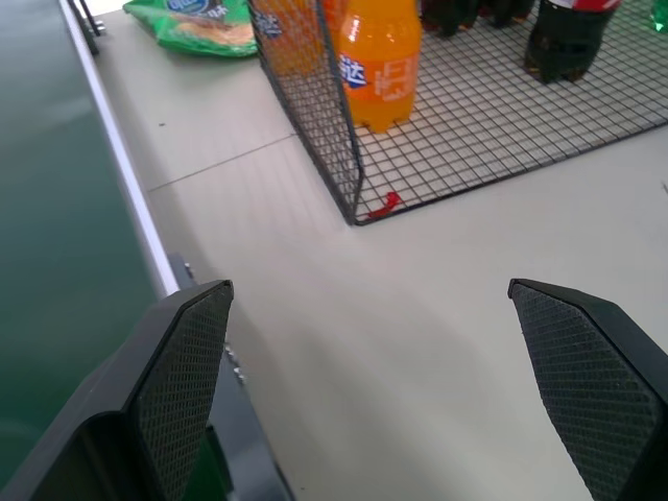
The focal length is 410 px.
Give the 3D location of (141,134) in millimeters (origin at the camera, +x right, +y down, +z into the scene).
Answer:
(-181, -113, 386)

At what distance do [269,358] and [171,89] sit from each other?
0.330 meters

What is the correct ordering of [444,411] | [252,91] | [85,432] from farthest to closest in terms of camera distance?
[252,91] → [444,411] → [85,432]

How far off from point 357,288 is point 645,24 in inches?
17.66

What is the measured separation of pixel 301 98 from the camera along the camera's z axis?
1.013ft

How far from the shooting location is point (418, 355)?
0.231m

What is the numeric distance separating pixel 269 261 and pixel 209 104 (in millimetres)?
213

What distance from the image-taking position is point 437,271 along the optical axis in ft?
0.863

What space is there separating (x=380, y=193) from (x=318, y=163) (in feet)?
0.182

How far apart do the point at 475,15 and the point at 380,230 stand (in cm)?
29.7

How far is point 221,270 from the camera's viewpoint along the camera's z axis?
27.8 centimetres

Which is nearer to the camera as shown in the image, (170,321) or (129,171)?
(170,321)

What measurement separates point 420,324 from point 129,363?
19.7cm

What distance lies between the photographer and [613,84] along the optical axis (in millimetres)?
371

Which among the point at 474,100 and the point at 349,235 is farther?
the point at 474,100

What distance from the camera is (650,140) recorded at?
32.3cm

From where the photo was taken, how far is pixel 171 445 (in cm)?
6.8

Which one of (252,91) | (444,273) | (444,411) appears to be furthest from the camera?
(252,91)

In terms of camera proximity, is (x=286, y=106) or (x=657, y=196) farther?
(x=286, y=106)

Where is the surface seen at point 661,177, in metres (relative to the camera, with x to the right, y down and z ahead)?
(0.241, -0.056, 0.298)

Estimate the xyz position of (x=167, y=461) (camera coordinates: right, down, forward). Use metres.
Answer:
(-0.027, 0.034, 0.066)

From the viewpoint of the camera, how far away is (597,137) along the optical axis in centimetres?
32.9

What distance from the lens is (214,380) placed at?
3.52 inches
